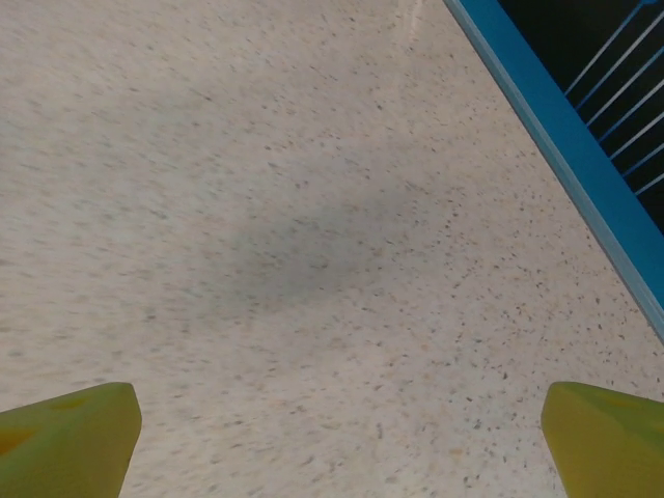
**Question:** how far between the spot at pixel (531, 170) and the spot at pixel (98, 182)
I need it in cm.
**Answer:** 32.2 cm

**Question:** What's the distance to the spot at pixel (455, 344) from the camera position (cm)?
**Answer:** 25.6 cm

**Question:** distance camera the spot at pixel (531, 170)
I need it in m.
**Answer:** 0.319 m

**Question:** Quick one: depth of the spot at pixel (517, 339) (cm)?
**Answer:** 26.1 cm

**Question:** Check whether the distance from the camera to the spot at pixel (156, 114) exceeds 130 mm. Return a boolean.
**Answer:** true

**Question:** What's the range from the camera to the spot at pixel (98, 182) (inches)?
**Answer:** 11.0 in

